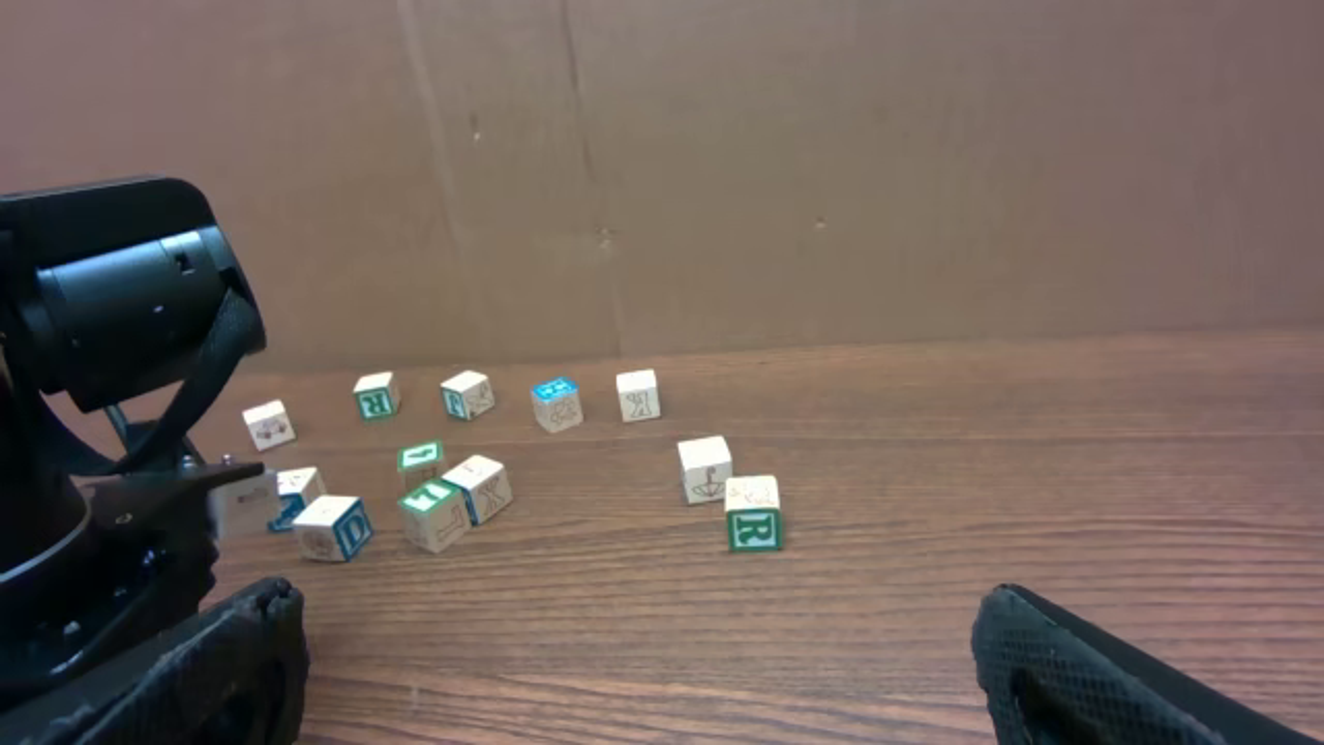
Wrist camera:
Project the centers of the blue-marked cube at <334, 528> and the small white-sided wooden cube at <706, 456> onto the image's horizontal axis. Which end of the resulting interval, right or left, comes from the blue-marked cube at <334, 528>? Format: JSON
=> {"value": "left"}
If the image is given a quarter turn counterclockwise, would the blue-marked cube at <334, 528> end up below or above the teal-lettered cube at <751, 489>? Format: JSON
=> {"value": "below"}
